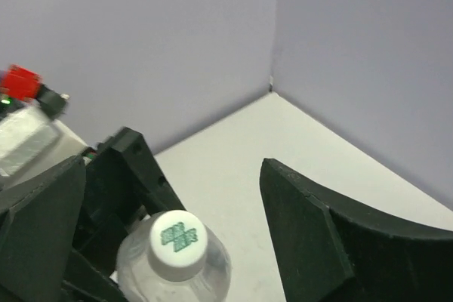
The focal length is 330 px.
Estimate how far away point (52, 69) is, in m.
0.638
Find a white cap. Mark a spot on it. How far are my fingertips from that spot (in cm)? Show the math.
Where the fingertips would meet: at (171, 160), depth ≈ 14.9 cm
White cap: at (179, 237), depth ≈ 16.2 cm
Forward = object depth - fingertip depth = 16.2 - 14.9 = 1.3 cm
Right of the fingertips ≈ 0.4 cm
Down from the fingertips ≈ 4.0 cm
Distance = √(forward² + right² + down²) = √(1.3² + 0.4² + 4.0²) = 4.2 cm
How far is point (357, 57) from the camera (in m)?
0.736
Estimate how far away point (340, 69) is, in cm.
79.1
